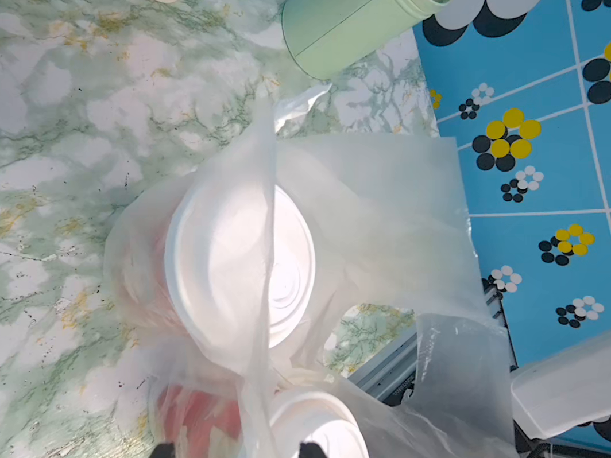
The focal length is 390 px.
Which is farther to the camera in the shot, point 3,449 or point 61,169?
point 61,169

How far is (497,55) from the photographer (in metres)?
0.69

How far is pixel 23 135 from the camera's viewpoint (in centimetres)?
26.7

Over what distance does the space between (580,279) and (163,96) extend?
68.6cm

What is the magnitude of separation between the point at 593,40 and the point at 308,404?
645mm

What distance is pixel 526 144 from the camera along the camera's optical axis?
702mm

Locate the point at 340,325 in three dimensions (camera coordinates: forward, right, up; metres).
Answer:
(0.498, 0.039, -0.114)

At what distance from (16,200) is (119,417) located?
0.607ft

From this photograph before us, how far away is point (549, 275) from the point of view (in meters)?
0.73

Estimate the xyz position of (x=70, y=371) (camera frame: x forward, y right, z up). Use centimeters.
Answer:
(27.0, -18.5, -10.5)

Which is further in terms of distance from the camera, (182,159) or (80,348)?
(182,159)

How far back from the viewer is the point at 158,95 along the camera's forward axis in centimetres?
35.5

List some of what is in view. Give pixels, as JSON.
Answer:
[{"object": "clear plastic carrier bag", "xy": [406, 209]}]

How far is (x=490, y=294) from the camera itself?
30.52 inches

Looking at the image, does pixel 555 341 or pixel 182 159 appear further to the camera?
pixel 555 341

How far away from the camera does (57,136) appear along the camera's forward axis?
285 mm

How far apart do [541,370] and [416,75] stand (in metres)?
0.47

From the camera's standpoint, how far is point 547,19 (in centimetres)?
64.5
